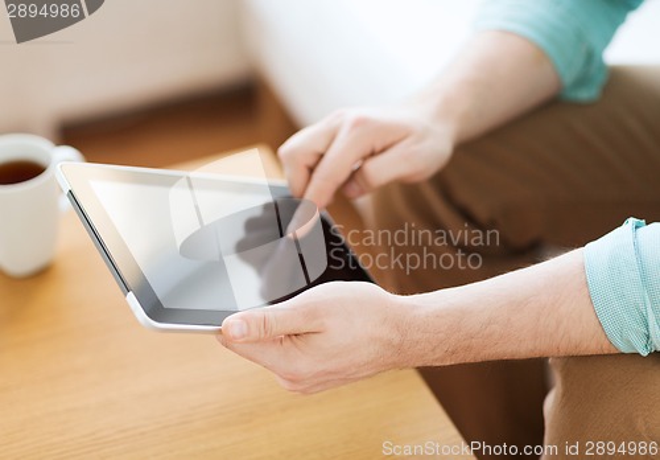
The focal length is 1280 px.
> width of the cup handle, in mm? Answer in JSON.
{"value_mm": 26}
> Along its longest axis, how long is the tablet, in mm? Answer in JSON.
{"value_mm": 226}
